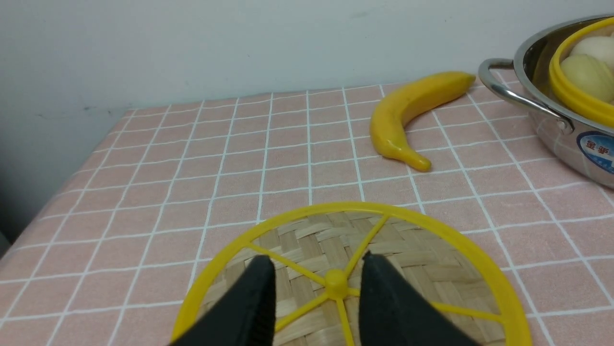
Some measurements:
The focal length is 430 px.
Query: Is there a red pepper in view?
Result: no
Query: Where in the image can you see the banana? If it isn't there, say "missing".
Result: (412, 113)
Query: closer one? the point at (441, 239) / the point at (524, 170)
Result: point at (441, 239)
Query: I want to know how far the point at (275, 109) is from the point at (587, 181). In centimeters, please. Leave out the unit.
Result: 33
